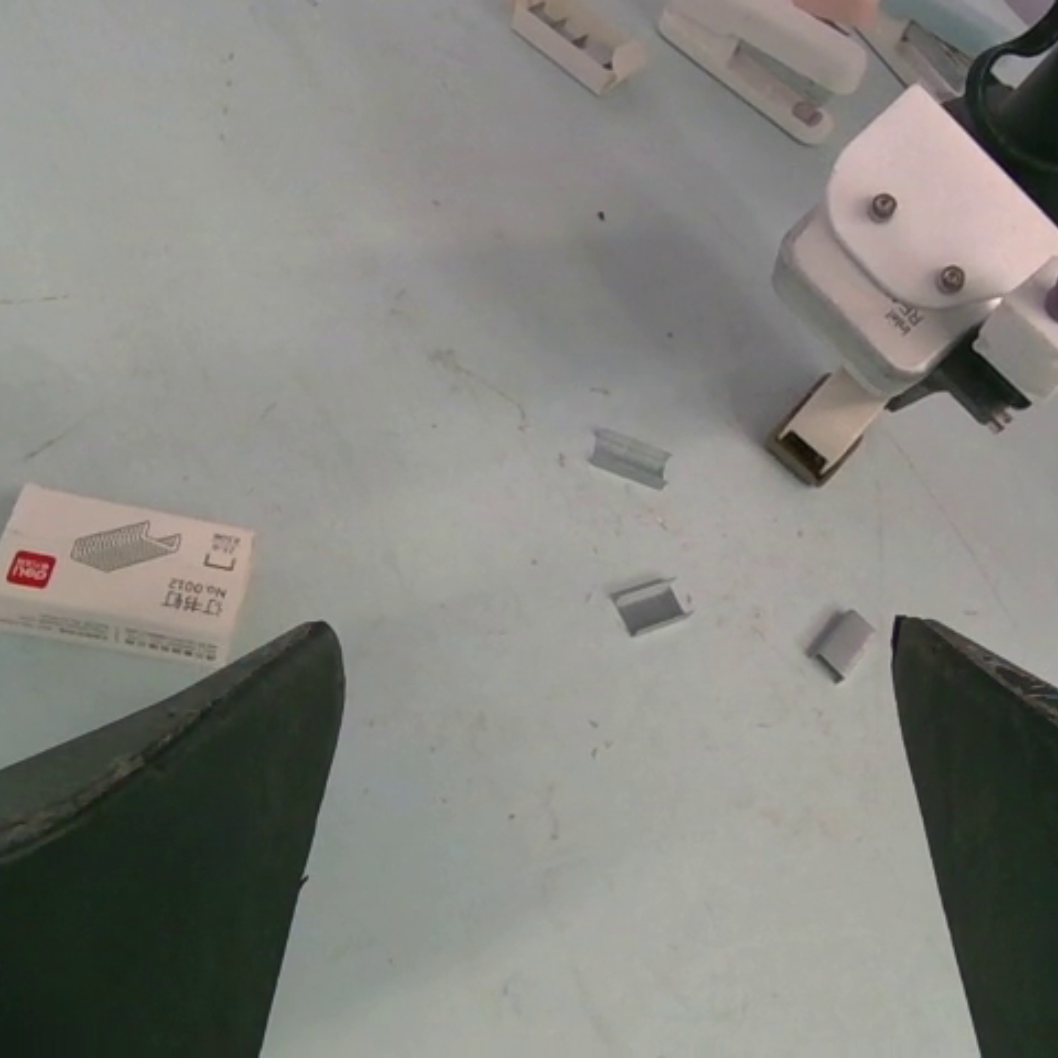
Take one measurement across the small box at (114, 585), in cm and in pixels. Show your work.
Real span ≈ 3.4 cm
Edges: (102, 645), (131, 506)
Span in pixels = sqrt((131 - 102)^2 + (645 - 506)^2) = 142 px
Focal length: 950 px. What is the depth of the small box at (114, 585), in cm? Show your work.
Distance from the camera = focal length * real span / span in pixels = 950 * 3.4 / 142 = 22.7 cm
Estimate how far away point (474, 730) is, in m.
0.26
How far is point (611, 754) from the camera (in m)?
0.27
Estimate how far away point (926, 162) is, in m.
0.20
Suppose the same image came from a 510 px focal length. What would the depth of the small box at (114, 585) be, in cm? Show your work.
Distance from the camera = focal length * real span / span in pixels = 510 * 3.4 / 142 = 12.2 cm
